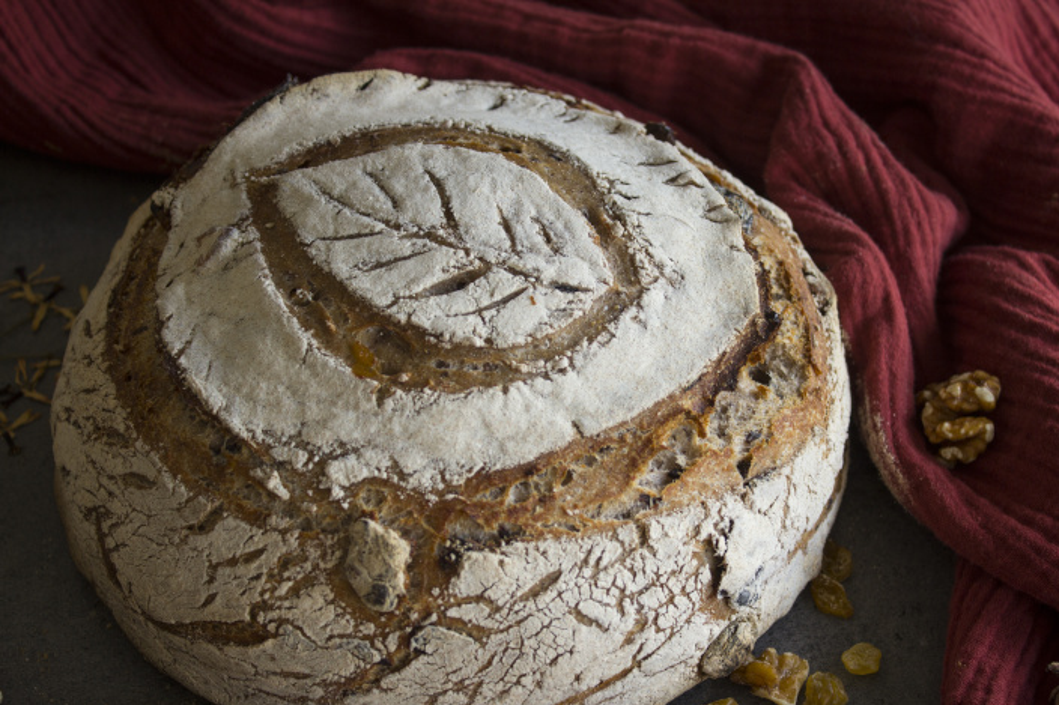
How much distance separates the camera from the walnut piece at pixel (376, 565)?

Its depth is about 30.9 cm.

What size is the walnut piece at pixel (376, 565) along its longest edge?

Looks like 2.2 cm.

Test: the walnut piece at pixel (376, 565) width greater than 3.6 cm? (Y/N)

N.

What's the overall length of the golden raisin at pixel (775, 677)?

Looks like 2.0 cm.

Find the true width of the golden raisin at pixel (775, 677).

I'd put it at 1.4 cm.

